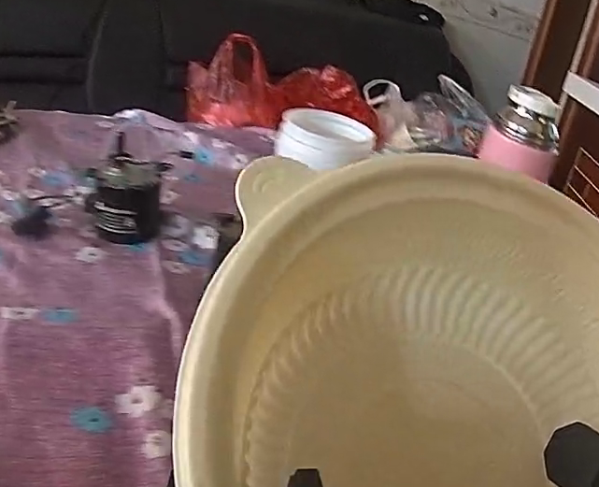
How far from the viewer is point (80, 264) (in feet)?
1.41

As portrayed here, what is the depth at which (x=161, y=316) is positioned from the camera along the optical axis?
390 mm

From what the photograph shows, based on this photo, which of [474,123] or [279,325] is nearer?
[279,325]

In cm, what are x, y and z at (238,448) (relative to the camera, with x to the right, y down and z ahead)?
(-1.1, 3.8, 10.1)

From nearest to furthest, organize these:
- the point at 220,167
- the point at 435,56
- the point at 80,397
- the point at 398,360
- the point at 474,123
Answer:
the point at 398,360 → the point at 80,397 → the point at 220,167 → the point at 474,123 → the point at 435,56

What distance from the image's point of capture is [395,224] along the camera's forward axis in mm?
152

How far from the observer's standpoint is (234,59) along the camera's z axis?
115.5cm

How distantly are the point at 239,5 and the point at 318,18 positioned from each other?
0.21 metres

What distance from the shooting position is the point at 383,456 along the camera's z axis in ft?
0.47

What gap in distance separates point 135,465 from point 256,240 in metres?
0.22

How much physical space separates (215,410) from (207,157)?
1.808 feet

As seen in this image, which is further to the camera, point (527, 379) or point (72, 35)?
point (72, 35)

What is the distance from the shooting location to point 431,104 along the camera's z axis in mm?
1286

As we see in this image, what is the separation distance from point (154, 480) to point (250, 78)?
102.6cm

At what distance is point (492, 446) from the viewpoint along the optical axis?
15.3cm

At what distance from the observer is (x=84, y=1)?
1.34 m

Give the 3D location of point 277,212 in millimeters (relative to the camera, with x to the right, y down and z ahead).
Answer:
(-5, -7, 126)

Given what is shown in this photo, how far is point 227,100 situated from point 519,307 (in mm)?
1083

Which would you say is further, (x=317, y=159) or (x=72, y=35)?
(x=72, y=35)

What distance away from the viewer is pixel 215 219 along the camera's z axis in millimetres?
521

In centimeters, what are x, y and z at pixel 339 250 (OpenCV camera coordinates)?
(1.0, 0.2, 14.6)

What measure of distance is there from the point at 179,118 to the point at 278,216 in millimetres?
1341

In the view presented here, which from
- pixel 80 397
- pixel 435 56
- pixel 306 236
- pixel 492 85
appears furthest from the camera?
pixel 492 85
